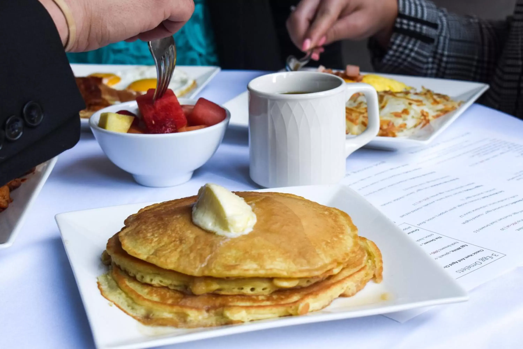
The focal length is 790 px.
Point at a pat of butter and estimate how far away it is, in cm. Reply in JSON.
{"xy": [223, 212], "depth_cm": 46.1}
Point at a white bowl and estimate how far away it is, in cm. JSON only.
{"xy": [159, 148], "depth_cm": 59.3}
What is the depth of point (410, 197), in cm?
59.1
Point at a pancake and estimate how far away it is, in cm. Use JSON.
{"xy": [236, 304], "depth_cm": 43.7}
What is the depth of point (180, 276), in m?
0.45
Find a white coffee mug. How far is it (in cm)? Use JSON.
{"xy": [304, 128], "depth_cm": 59.0}
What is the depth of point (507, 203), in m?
0.57
